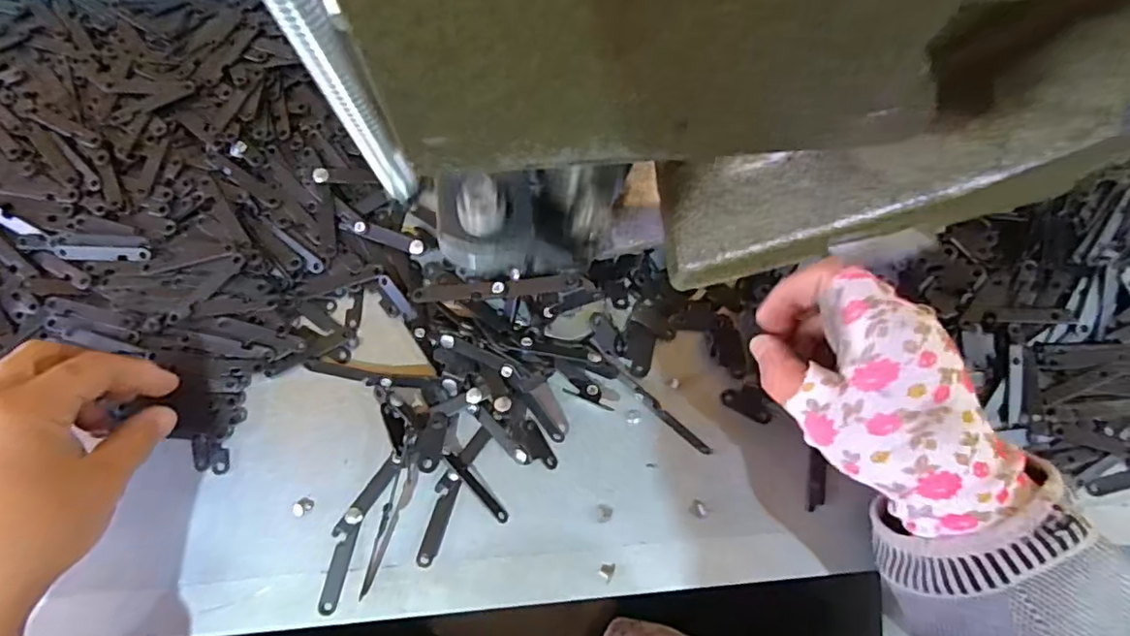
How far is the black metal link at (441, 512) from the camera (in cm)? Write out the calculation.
Opposite edges: (453, 471), (420, 568)
True size ~ 5.3 cm
Size in pixels = sqrt((453 - 420)**2 + (568 - 471)**2) = 102 px
Focal length ~ 600 px
Distance from the camera = focal length * true size / size in pixels = 600 * 5.3 / 102 = 31.2 cm
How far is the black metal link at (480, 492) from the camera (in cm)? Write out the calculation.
Opposite edges: (446, 454), (508, 520)
True size ~ 4.8 cm
Size in pixels = sqrt((508 - 446)**2 + (520 - 454)**2) = 91 px
Distance from the camera = focal length * true size / size in pixels = 600 * 4.8 / 91 = 31.6 cm
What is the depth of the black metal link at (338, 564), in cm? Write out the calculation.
Opposite edges: (352, 525), (324, 616)
True size ~ 4.9 cm
Size in pixels = sqrt((352 - 324)**2 + (616 - 525)**2) = 95 px
Distance from the camera = focal length * true size / size in pixels = 600 * 4.9 / 95 = 30.9 cm
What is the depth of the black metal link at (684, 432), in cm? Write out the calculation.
Opposite edges: (658, 410), (709, 454)
True size ~ 3.7 cm
Size in pixels = sqrt((709 - 658)**2 + (454 - 410)**2) = 67 px
Distance from the camera = focal length * true size / size in pixels = 600 * 3.7 / 67 = 33.1 cm
